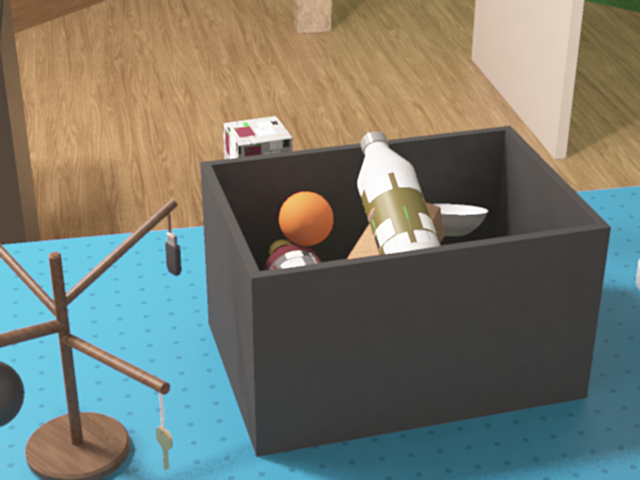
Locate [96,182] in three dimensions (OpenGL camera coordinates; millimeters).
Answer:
(-635, 163, -3447)

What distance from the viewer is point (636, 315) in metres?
1.506

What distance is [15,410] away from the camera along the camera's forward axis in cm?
114.8

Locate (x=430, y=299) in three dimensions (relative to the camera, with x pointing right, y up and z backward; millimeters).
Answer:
(112, -60, -1232)

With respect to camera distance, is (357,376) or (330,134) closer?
(357,376)

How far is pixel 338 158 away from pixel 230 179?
129 millimetres

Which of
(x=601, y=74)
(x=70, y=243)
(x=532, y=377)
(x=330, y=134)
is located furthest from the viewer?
(x=601, y=74)

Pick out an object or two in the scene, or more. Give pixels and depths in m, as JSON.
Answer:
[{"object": "bottle", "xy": [393, 199], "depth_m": 1.274}, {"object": "USB stick", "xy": [173, 255], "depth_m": 1.253}]

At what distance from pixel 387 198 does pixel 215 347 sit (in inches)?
12.13

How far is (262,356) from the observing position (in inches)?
47.61

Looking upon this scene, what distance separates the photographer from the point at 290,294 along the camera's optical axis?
1.182 meters

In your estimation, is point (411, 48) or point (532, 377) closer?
point (532, 377)

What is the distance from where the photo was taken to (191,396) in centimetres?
136.0

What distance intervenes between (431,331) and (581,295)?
169 millimetres

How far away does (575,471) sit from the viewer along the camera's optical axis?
1.253 metres

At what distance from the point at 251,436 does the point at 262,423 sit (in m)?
0.040

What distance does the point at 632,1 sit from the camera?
185.40 inches

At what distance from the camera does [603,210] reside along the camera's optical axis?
174.3 centimetres
